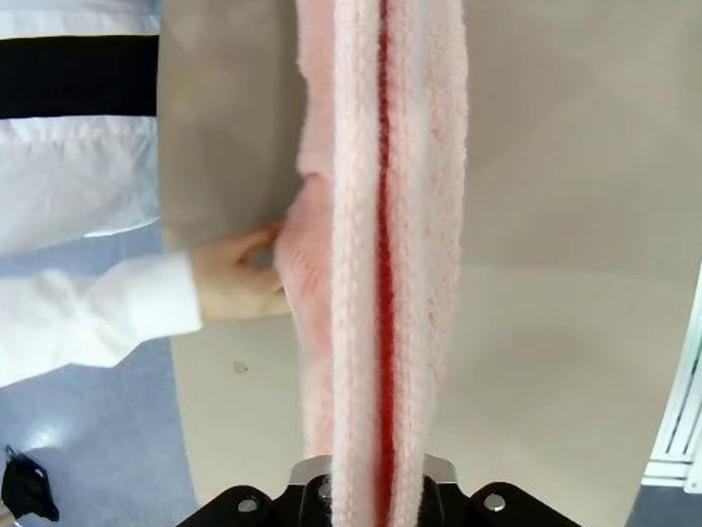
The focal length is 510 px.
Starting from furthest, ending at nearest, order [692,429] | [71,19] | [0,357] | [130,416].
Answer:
[130,416] → [692,429] → [71,19] → [0,357]

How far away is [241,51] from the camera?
0.501 m

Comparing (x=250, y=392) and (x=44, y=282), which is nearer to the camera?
(x=44, y=282)

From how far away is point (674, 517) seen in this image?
1394mm

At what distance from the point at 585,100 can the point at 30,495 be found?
9.712ft

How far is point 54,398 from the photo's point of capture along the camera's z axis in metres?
2.029

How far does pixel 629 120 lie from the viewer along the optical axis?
1.354 ft

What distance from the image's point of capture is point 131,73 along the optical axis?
19.94 inches

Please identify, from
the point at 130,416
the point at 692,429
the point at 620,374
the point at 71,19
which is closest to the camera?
the point at 71,19

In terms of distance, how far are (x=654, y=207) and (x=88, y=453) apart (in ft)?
7.939

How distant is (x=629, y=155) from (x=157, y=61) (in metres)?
0.518

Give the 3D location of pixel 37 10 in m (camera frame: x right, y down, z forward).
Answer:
(-0.294, -0.238, 0.371)

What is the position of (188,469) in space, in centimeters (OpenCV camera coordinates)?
(-66.6, 82.3, 187.2)

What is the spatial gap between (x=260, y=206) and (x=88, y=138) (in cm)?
20.1

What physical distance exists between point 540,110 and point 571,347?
0.237 metres

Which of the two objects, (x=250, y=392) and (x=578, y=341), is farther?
(x=250, y=392)

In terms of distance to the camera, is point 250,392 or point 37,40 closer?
point 37,40

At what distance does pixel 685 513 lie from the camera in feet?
4.518

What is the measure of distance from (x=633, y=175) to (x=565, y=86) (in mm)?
105

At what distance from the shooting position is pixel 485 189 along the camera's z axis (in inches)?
18.45

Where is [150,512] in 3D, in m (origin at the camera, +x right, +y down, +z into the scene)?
(-0.942, 1.130, 2.033)

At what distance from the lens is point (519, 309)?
487 mm

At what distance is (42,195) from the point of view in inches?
17.66
